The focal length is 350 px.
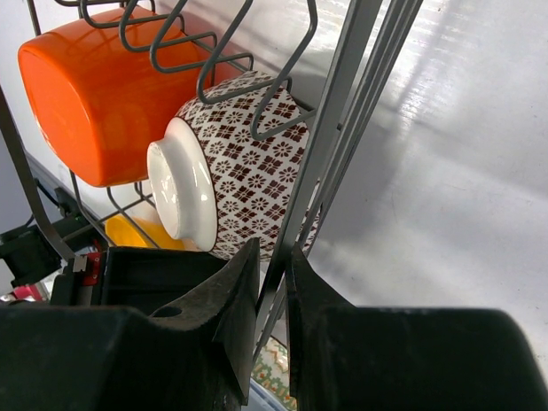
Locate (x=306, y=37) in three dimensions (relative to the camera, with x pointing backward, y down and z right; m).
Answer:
(-0.182, -0.088, 0.017)

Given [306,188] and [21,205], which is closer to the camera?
[306,188]

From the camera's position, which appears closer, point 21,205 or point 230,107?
point 230,107

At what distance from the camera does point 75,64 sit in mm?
182

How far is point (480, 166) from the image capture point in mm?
164

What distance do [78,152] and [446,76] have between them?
21.2 cm

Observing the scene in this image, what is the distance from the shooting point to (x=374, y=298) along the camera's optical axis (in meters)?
0.250

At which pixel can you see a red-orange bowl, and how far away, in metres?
(100, 90), 0.186 metres

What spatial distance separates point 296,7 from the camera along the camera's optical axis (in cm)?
18.8

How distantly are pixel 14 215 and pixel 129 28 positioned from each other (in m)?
0.831

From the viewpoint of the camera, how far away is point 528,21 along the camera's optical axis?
0.129 meters

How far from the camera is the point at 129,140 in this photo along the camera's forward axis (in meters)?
0.208

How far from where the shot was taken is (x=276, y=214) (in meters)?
0.164

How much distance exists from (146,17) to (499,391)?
0.244m

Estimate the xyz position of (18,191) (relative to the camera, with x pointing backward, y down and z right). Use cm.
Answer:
(-81.1, -3.2, -58.9)

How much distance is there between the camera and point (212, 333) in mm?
62

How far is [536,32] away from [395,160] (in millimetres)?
82

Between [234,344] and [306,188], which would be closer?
[234,344]
